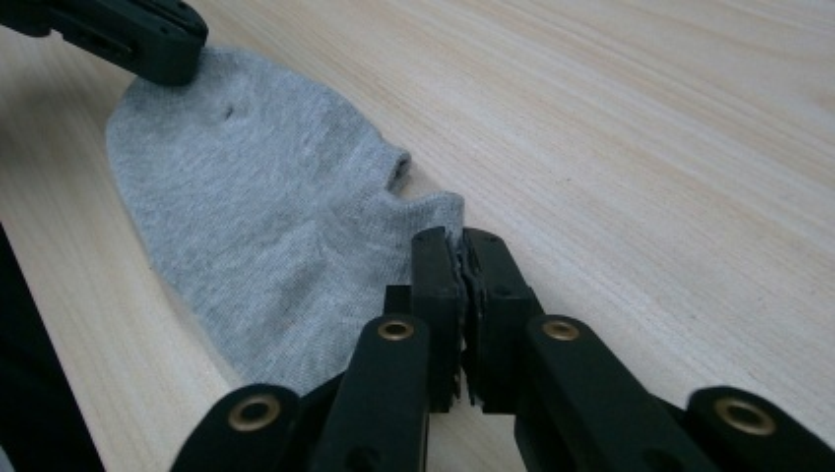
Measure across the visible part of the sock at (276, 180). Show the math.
Actual span ≈ 8.2 cm
Edge pixels: (180, 294), (344, 101)
Span in the image = sqrt((344 - 180)^2 + (294 - 101)^2) = 253 px
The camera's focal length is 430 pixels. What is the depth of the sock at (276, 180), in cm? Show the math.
Depth = focal length * actual span / span in the image = 430 * 8.2 / 253 = 13.9 cm
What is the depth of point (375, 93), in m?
0.176
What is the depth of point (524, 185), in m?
0.145
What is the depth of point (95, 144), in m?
0.188
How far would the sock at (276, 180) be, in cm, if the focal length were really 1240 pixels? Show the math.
Depth = focal length * actual span / span in the image = 1240 * 8.2 / 253 = 40.2 cm
